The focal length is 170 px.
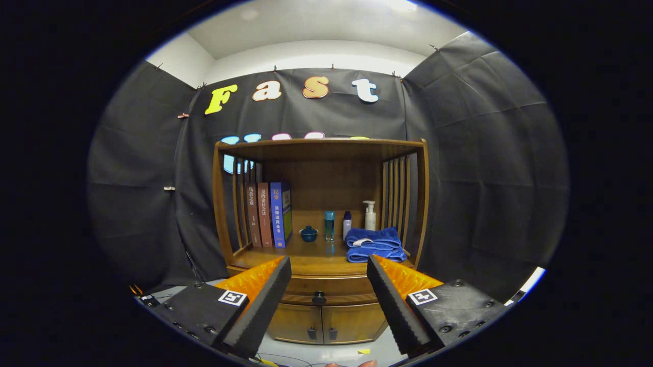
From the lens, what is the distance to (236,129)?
1011 millimetres

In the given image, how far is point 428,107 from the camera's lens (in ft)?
2.928

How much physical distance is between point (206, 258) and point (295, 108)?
1.591 meters

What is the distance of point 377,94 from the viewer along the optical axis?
3.456 feet

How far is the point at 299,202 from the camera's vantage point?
0.742 m

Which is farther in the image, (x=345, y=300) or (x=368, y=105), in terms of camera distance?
(x=368, y=105)

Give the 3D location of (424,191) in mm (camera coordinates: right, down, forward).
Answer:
(249, 5, 394)

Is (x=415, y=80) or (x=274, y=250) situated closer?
(x=274, y=250)

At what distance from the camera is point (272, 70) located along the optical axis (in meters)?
0.997

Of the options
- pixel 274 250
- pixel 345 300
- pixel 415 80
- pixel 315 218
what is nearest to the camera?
pixel 345 300

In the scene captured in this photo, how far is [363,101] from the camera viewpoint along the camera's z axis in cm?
104.8

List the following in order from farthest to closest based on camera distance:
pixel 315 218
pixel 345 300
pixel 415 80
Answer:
pixel 415 80, pixel 315 218, pixel 345 300

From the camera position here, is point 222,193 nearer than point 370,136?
Yes

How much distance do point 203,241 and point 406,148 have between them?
1.559 m

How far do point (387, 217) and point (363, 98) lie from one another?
0.996 m

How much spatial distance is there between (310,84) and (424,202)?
121.5 centimetres

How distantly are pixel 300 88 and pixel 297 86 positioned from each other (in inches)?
1.41

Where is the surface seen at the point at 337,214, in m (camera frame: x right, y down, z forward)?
(0.036, 0.124, 0.747)

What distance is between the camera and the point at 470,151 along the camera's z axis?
0.630 m

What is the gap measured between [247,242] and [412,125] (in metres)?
1.301

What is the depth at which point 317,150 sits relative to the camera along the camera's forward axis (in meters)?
0.485

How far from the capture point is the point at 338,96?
1.039 metres

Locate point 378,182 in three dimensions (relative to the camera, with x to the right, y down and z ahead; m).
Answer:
(0.223, -0.040, 0.743)
